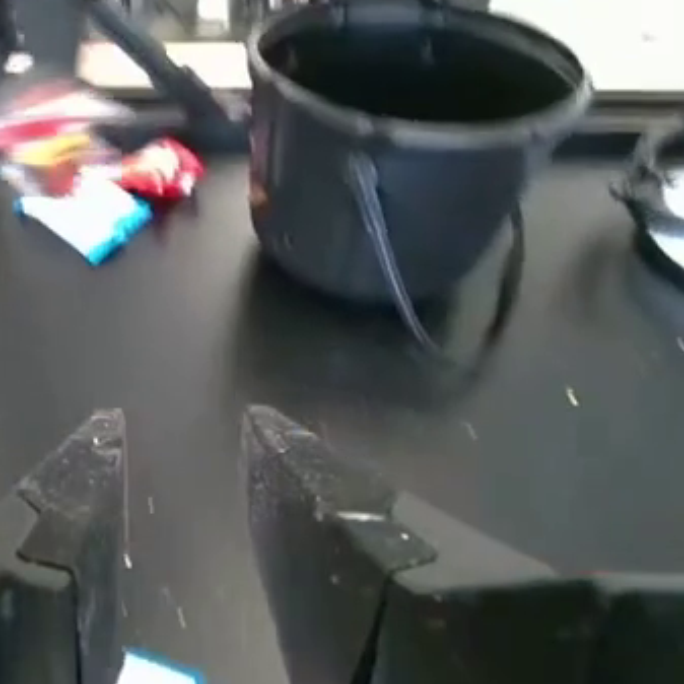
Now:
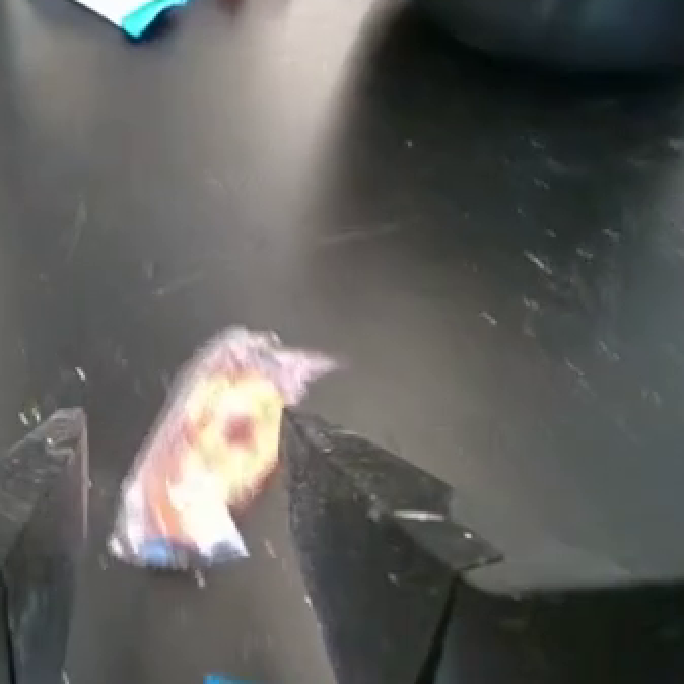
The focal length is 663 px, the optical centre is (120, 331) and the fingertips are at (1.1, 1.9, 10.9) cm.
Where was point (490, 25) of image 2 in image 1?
[309, 277]
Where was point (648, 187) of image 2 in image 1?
[401, 373]
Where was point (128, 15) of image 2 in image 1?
[91, 249]
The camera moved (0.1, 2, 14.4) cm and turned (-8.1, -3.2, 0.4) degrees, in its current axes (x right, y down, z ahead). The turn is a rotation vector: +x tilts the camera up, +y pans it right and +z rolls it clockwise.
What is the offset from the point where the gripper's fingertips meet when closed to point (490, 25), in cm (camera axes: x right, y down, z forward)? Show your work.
Same point in image 1: (309, 277)
Lens distortion: small
Without the rotation = (309, 277) rotated by (8.1, 3.2, -0.4) degrees = (354, 177)
Disparity in y = 177 - 25 = 152 px
Pixels from centre = 177 - 331 = -154 px
Depth = (focal length * move down - pixels from centre * move ahead) / disparity = (663 * 2 - (-154) * 14.4) / 152 = (1326 - (-2217.6)) / 152 = 3543.6 / 152 = 23.3 cm
Right of the camera ≈ 13.1 cm
Down from the camera ≈ -10.9 cm
Offset = (right, down, depth) - fingertips = (13.1, -10.9, 23.3) - (1.1, 1.9, 10.9) = (12.0, -12.8, 12.4) cm
Between the fingers? no
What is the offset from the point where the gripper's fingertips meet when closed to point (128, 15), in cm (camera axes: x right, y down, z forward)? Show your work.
Same point in image 1: (91, 249)
Lens distortion: small
Without the rotation = (91, 249) rotated by (8.1, 3.2, -0.4) degrees = (127, 152)
Disparity in y = 152 - 15 = 137 px
Pixels from centre = 152 - 331 = -179 px
Depth = (focal length * move down - pixels from centre * move ahead) / disparity = (663 * 2 - (-179) * 14.4) / 137 = (1326 - (-2577.6)) / 137 = 3903.6 / 137 = 28.5 cm
Right of the camera = (x - centre x) * depth / focal length = (128 - 120) * 28.5 / 663 = 0.3 cm
Down from the camera = (y - centre y) * depth / focal length = (15 - 331) * 28.5 / 663 = -13.6 cm
Offset = (right, down, depth) - fingertips = (0.3, -13.6, 28.5) - (1.1, 1.9, 10.9) = (-0.8, -15.5, 17.6) cm
Between the fingers? no
